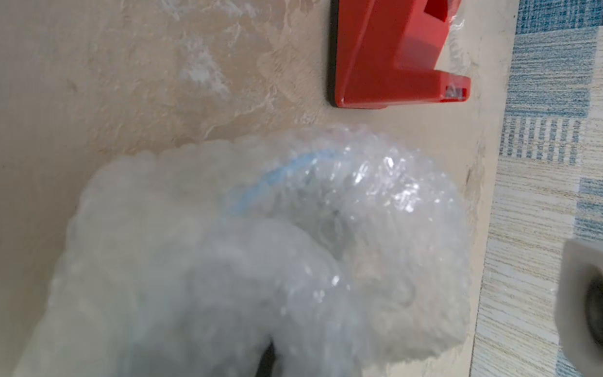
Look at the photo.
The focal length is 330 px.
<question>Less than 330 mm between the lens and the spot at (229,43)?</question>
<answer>Yes</answer>
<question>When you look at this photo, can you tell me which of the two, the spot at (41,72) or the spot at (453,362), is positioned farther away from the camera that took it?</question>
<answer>The spot at (453,362)</answer>
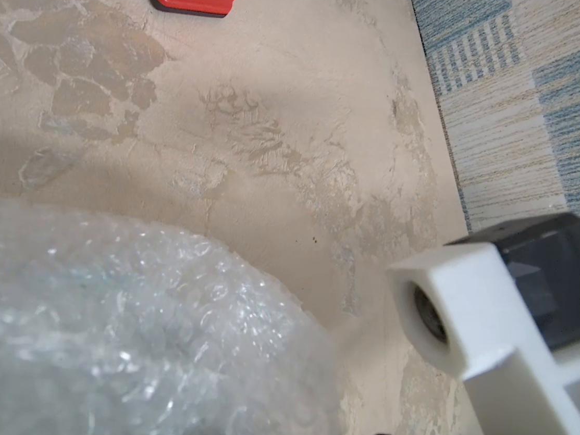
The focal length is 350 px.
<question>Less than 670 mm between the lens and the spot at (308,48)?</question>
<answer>Yes</answer>
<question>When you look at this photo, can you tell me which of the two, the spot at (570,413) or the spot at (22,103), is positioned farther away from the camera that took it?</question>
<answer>The spot at (22,103)</answer>
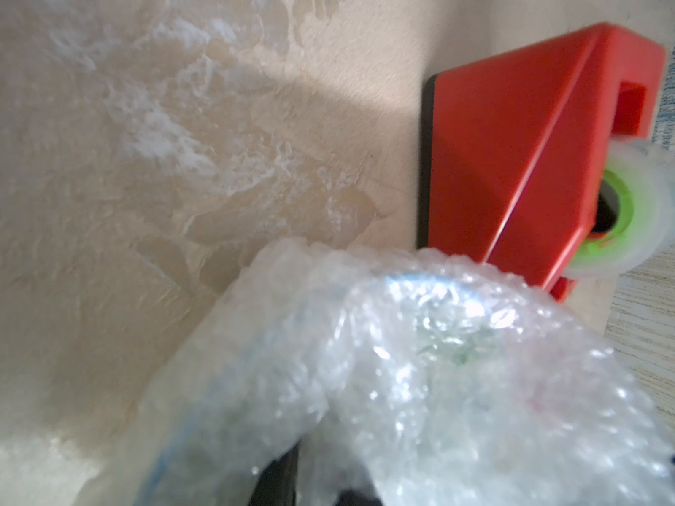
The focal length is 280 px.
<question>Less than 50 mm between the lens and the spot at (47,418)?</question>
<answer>No</answer>
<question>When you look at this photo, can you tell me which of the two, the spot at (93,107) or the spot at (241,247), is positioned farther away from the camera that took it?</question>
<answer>The spot at (241,247)</answer>
